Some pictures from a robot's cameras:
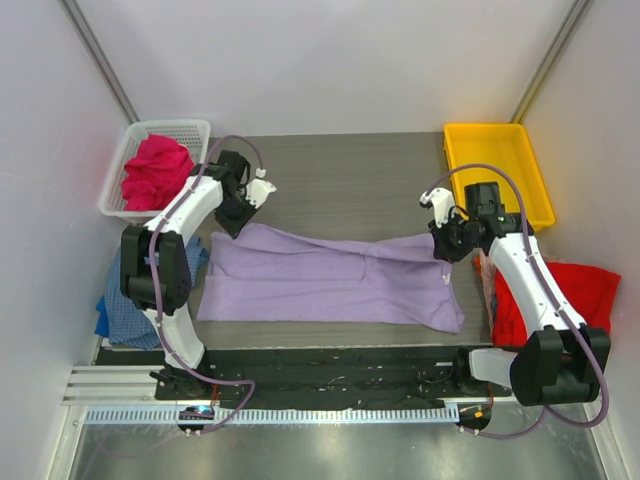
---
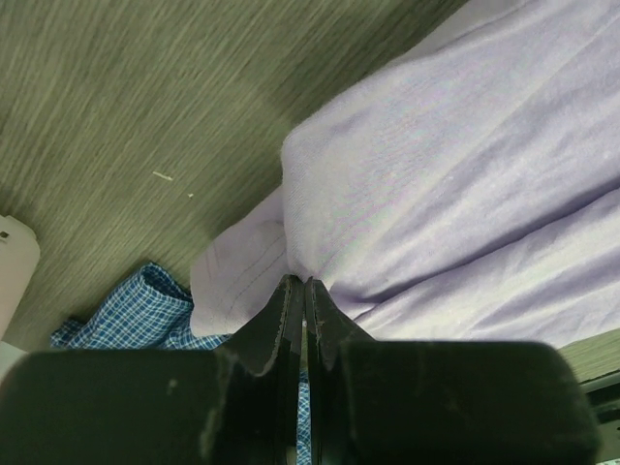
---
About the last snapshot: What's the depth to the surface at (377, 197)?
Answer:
17.6cm
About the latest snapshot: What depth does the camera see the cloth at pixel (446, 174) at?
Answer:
19.1cm
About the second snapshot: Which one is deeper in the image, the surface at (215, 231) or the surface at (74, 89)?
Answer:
the surface at (215, 231)
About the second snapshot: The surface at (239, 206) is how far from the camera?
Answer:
21.9cm
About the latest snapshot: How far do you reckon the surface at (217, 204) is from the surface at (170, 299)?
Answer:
7.6cm
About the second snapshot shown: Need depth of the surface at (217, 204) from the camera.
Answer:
21.9cm
